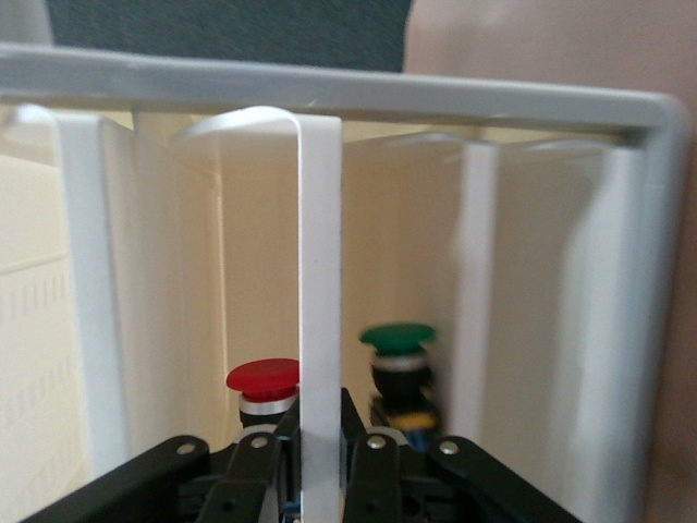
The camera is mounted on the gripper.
how far away is the spot at pixel (463, 195) from the camera in this shot
I need it in m. Use a full sentence.
From the lens, the spot at pixel (463, 195) is about 0.168 m away.
Does the photo show a red-capped button?
yes
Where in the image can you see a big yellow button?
I can't see the big yellow button here.
Could you check if the spot at pixel (112, 217) is closer to the camera than 0.06 m?
no
